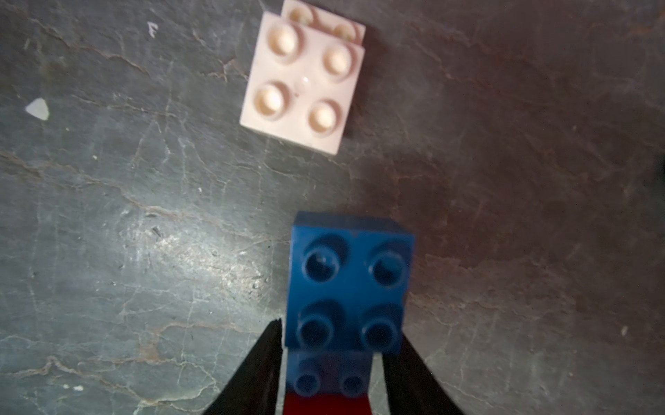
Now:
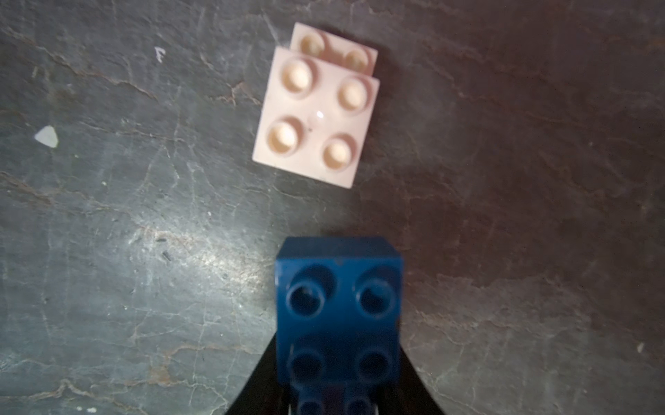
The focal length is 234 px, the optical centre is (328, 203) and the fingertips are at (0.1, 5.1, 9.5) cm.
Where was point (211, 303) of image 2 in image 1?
[200, 280]
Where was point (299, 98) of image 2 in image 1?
[286, 63]
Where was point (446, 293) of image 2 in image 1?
[434, 274]
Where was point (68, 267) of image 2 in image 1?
[56, 241]
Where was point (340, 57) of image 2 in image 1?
[328, 30]
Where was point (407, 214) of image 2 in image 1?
[395, 194]
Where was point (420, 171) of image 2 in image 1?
[409, 150]
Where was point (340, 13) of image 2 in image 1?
out of view
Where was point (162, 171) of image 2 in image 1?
[154, 145]
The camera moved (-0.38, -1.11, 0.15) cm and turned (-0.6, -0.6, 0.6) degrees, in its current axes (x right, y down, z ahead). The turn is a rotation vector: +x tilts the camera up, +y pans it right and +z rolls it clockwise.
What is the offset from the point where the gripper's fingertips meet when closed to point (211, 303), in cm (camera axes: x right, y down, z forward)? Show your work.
In image 1: (200, 280)
Lens distortion: small
Corrected for the turn = (200, 280) rotated by (0.6, 0.6, -0.6) degrees = (204, 278)
Shift in y = 278 − 303 = -25 px
Pixels from centre = 278 − 203 = 75 px
Depth = (focal length × move down − pixels from centre × move ahead) / shift = (234 × (-1.11) − 75 × 0.15) / (-25) = (-259.74 − 11.25) / (-25) = -270.99 / (-25) = 10.8 cm
Right of the camera ≈ -5.4 cm
Down from the camera ≈ 4.3 cm
Offset = (right, down, depth) − fingertips = (-5.4, 4.3, 10.8) − (0.1, 5.1, 9.5) = (-5.5, -0.8, 1.3) cm
Would closing now pinch that exact spot? no
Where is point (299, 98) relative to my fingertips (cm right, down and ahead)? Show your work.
In image 1: (286, 63)
Lens distortion: small, but non-square pixels can throw off triangulation
Depth ≈ 6.7 cm
Right of the camera ≈ -0.8 cm
Down from the camera ≈ -2.8 cm
Offset = (right, down, depth) − fingertips = (-0.8, -2.8, 6.7) − (0.1, 5.1, 9.5) = (-0.9, -7.9, -2.8) cm
Would closing now pinch that exact spot? no
